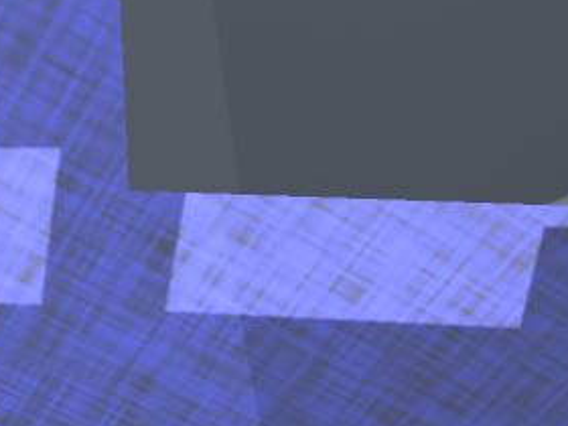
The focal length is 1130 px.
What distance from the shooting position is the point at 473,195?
0.325 ft

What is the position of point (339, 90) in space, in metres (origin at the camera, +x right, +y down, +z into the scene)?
(0.005, -0.010, 0.094)

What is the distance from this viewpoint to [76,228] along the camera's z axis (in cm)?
16.1

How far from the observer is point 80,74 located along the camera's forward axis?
149mm

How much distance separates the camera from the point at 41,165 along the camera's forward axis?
6.15 inches

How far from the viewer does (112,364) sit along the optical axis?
0.173 m

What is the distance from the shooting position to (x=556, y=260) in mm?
163

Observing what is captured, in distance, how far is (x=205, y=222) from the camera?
16.0cm

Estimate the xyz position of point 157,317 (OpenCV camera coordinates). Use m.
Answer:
(-0.019, 0.016, 0.169)

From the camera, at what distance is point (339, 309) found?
0.167 metres

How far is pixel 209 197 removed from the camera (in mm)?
158
